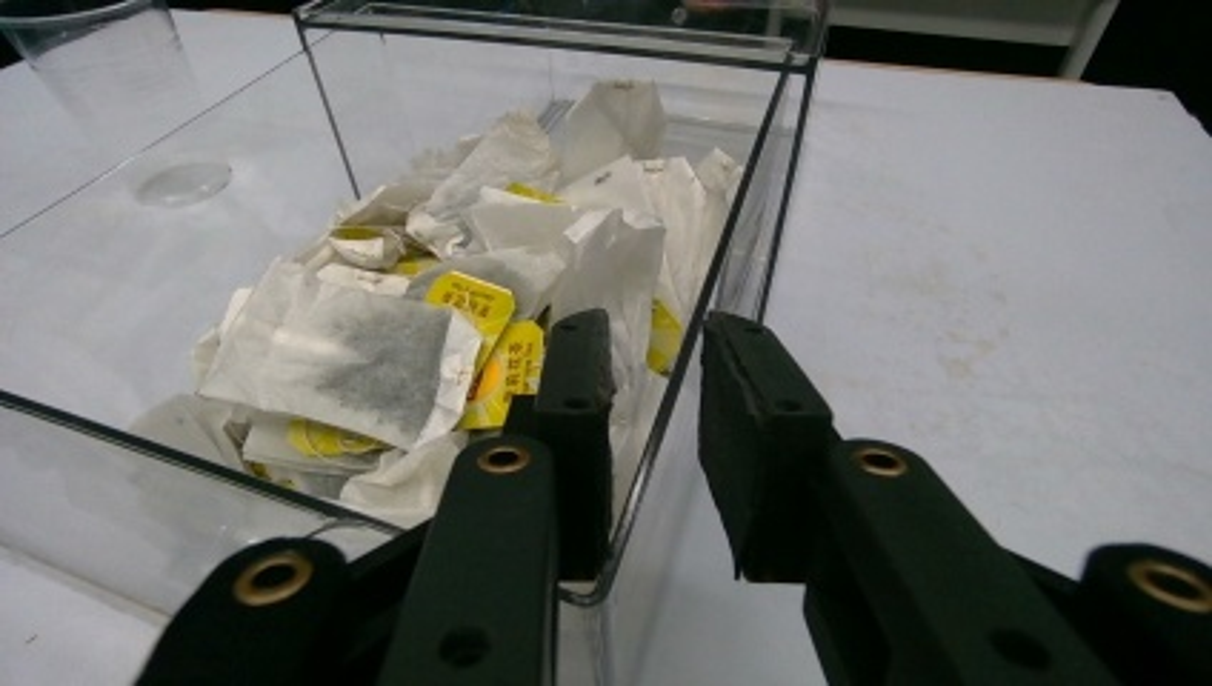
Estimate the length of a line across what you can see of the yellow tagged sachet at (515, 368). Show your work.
Actual size: about 2.8 cm
Opposite edges: (481, 427), (539, 328)
Size in the image = sqrt((539 - 481)^2 + (427 - 328)^2) = 115 px
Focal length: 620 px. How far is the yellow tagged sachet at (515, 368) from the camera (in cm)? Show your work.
Depth = focal length * actual size / size in the image = 620 * 2.8 / 115 = 15.1 cm
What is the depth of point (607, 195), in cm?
17.3
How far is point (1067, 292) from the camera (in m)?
0.25
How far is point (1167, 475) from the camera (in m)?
0.19
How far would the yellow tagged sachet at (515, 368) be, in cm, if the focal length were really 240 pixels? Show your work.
Depth = focal length * actual size / size in the image = 240 * 2.8 / 115 = 5.8 cm
